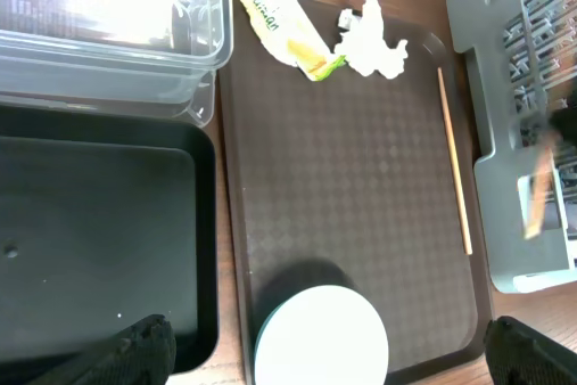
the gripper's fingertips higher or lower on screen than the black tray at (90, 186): lower
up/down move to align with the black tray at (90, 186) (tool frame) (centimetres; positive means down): +4
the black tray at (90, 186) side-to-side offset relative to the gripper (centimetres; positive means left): +18
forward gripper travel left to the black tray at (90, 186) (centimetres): 19
